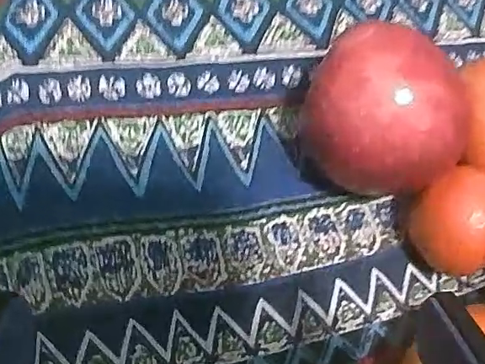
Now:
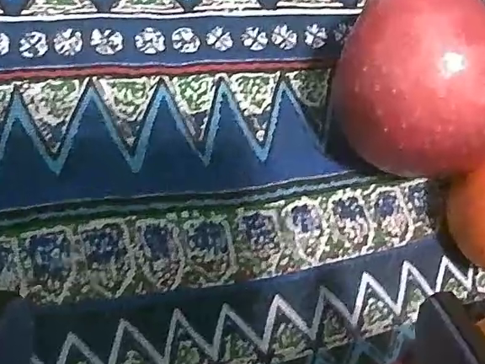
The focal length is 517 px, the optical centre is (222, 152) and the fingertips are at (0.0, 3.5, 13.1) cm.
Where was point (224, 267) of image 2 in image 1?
[215, 275]
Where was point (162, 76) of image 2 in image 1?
[159, 116]
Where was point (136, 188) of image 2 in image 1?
[140, 210]
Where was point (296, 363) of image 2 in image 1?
[279, 356]
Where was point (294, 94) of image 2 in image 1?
[273, 128]
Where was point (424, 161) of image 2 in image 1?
[381, 183]
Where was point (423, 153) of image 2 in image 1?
[377, 176]
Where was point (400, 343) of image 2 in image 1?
[371, 339]
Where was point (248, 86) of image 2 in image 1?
[233, 122]
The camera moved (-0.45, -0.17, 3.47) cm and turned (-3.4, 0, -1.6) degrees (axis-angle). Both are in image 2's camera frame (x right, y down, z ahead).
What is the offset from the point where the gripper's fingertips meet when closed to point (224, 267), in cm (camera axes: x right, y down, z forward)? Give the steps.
Same point in image 1: (215, 275)
Lens distortion: small
Without the rotation = (215, 275) rotated by (3.4, 0, 1.6) degrees = (212, 243)
Shift in y = 243 − 267 = -24 px
Pixels from centre = 243 − 152 = 91 px
Depth = (focal length × move down − pixels from centre × move ahead) / shift = (517 × (-0.17) − 91 × 3.47) / (-24) = (-87.89 − 315.77) / (-24) = -403.66 / (-24) = 16.8 cm
Right of the camera = (x − centre x) × depth / focal length = (224 − 222) × 16.8 / 517 = 0.1 cm
Down from the camera = (y − centre y) × depth / focal length = (267 − 152) × 16.8 / 517 = 3.7 cm
From the fingertips = (right, down, depth) − fingertips = (0.1, 3.7, 16.8) − (0.0, 3.5, 13.1) = (0.1, 0.2, 3.7) cm
Between the fingers? no
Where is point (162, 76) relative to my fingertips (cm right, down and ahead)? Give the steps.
Same point in image 1: (159, 116)
Lens distortion: small
Without the rotation = (159, 116) rotated by (3.4, 0, 1.6) degrees = (160, 83)
Shift in y = 83 − 76 = 7 px, too small to triangulate
Depth by eye ≈ 19.0 cm
Right of the camera = (x − centre x) × depth / focal length = (162 − 222) × 19.0 / 517 = -2.2 cm
Down from the camera = (y − centre y) × depth / focal length = (76 − 152) × 19.0 / 517 = -2.8 cm
From the fingertips = (right, down, depth) − fingertips = (-2.2, -2.8, 19.0) − (0.0, 3.5, 13.1) = (-2.2, -6.3, 5.9) cm
Between the fingers? no
